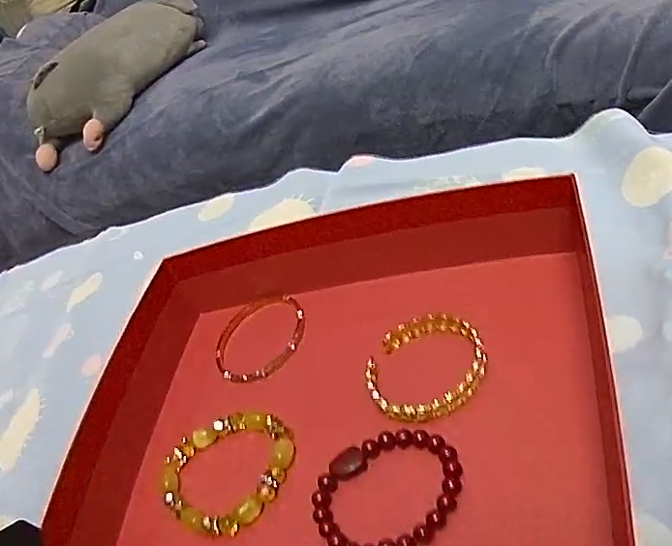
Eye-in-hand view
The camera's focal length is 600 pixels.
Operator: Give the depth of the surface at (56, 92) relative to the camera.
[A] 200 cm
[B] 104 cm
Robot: [B]
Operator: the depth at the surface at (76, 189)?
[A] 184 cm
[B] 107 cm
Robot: [B]
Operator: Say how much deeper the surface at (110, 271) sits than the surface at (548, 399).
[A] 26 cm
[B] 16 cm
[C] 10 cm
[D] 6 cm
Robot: [A]
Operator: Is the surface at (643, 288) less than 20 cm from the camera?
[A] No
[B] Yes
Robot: [A]
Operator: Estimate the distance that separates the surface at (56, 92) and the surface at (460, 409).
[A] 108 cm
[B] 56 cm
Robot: [A]
